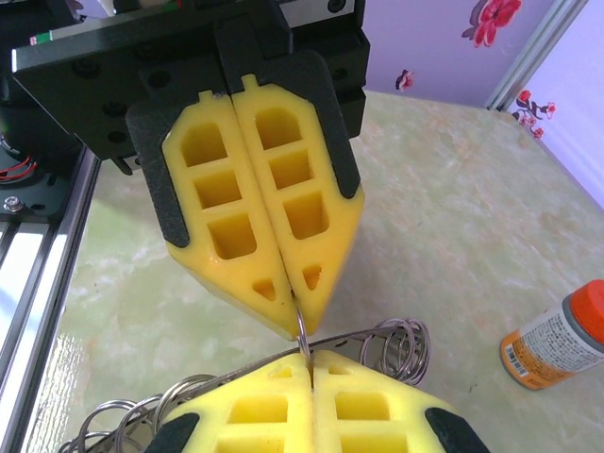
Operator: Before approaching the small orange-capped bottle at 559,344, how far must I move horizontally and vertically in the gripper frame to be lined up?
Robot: right 20.1 centimetres; down 13.5 centimetres
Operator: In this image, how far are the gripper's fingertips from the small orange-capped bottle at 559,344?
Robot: 28.8 centimetres
